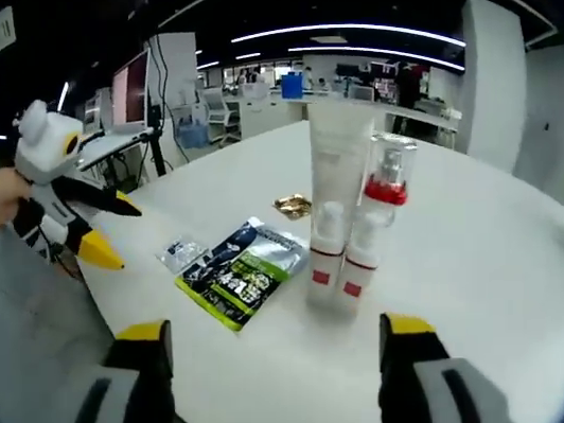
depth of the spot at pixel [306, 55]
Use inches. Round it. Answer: 183
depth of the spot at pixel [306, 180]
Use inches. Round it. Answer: 19
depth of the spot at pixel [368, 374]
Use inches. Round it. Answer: 6
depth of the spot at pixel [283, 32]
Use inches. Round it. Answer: 150
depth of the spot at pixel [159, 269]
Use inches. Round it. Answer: 10
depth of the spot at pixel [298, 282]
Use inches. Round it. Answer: 10
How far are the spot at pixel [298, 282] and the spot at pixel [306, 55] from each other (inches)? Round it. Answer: 238
